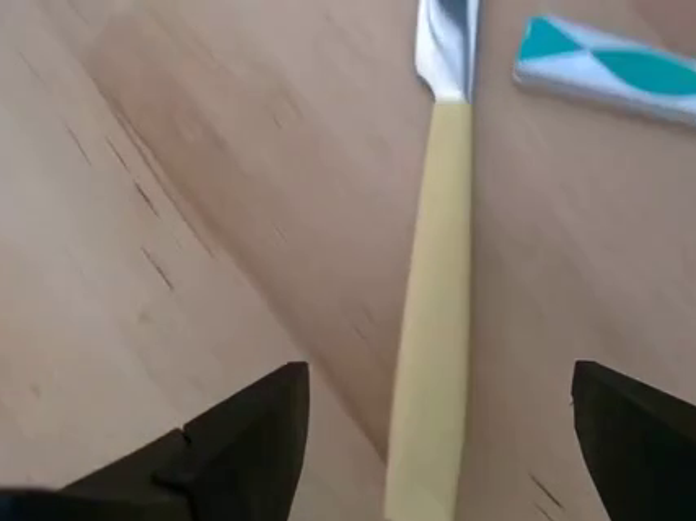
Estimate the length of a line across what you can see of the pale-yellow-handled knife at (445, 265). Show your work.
Physical size ≈ 1.6 cm
Edges: (411, 263), (471, 267)
Apparent size = √((471 - 411)² + (267 - 263)²) = 60 px
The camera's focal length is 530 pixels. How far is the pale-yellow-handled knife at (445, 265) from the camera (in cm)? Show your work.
Distance = focal length × physical size / apparent size = 530 × 1.6 / 60 = 14.1 cm
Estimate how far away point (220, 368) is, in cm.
15.7
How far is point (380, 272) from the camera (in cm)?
14.7
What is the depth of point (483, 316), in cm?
14.3
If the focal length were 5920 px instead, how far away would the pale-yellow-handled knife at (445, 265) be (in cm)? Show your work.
Distance = focal length × physical size / apparent size = 5920 × 1.6 / 60 = 157.9 cm
